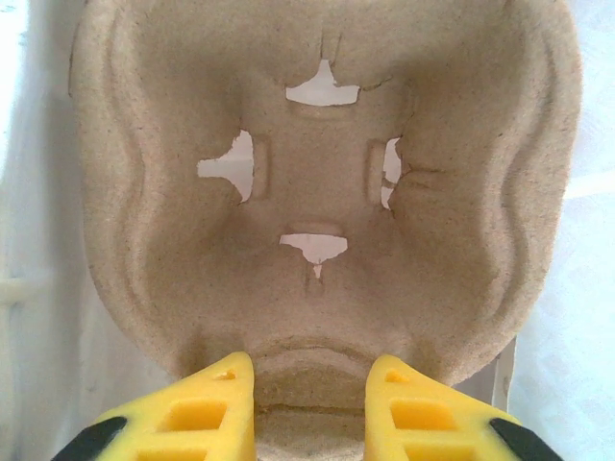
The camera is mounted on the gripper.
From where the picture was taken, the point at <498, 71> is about 83 mm away.
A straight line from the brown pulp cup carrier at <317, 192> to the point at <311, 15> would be 53 mm long.
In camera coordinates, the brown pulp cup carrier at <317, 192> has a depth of 124 mm.
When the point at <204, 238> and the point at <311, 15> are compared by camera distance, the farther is the point at <204, 238>.
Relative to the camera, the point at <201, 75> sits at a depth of 94 mm.
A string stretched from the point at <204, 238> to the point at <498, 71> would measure 84 mm.
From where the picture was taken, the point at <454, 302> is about 94 mm away.
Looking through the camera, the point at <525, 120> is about 79 mm away.
